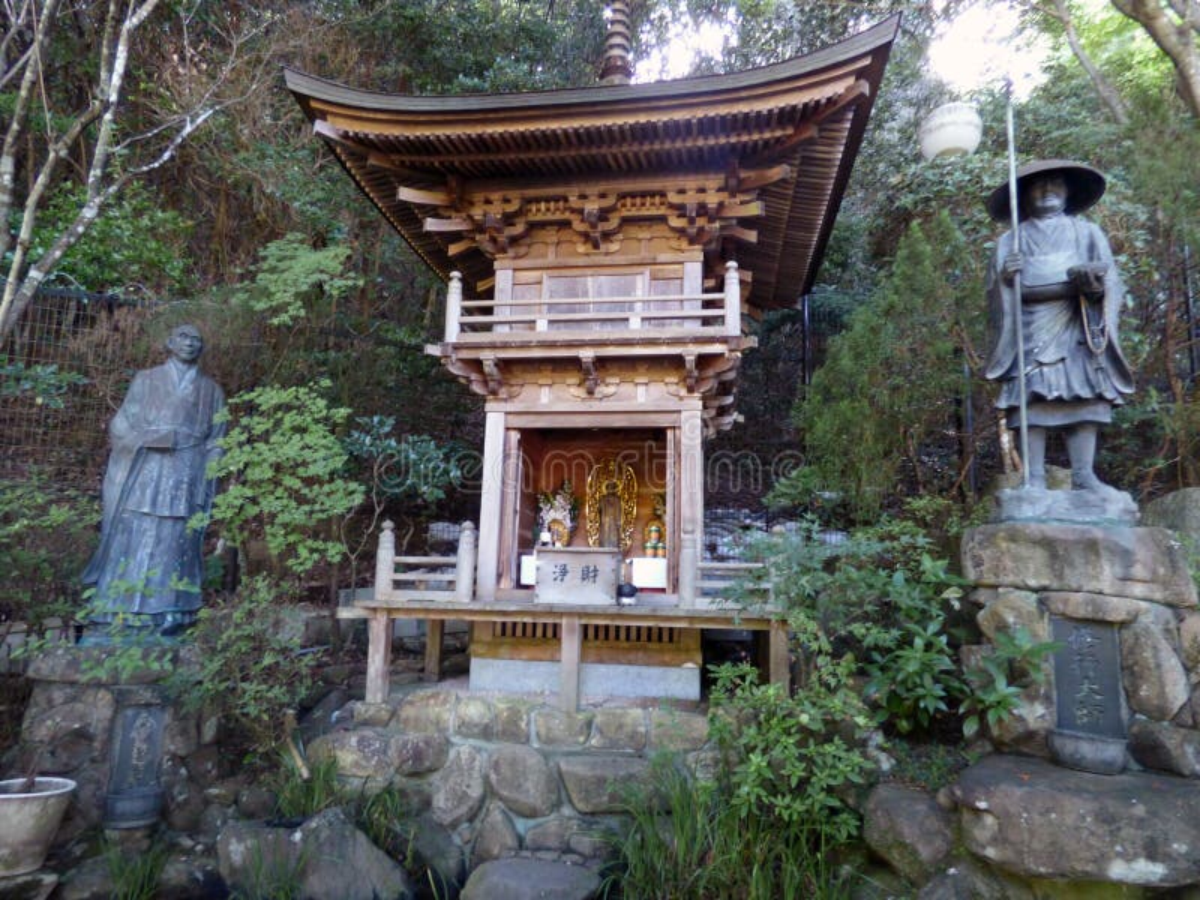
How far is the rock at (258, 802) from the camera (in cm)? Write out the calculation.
Edges: (236, 802), (276, 802)
Physical size ≈ 34.5 cm
Size in the image = 276 - 236 = 40 px
Focal length ≈ 680 px
Distance = focal length * physical size / size in the image = 680 * 34.5 / 40 = 586.5 cm
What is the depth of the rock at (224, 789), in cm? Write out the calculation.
Edges: (204, 790), (242, 790)
Physical size ≈ 33.3 cm
Size in the image = 242 - 204 = 38 px
Distance = focal length * physical size / size in the image = 680 * 33.3 / 38 = 595.9 cm
